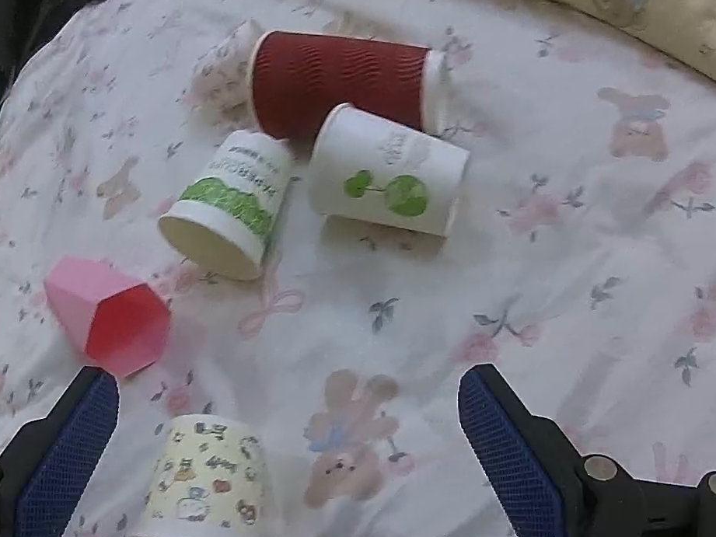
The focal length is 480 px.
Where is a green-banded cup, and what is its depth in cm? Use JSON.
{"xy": [228, 207], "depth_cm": 28.3}
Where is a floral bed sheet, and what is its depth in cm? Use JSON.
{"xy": [578, 285], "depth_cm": 22.4}
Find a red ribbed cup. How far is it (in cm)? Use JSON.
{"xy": [343, 83], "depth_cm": 30.2}
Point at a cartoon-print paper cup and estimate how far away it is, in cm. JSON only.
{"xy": [207, 489], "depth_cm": 19.9}
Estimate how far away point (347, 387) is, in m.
0.256
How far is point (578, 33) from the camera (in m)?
0.293
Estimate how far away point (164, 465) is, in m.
0.215
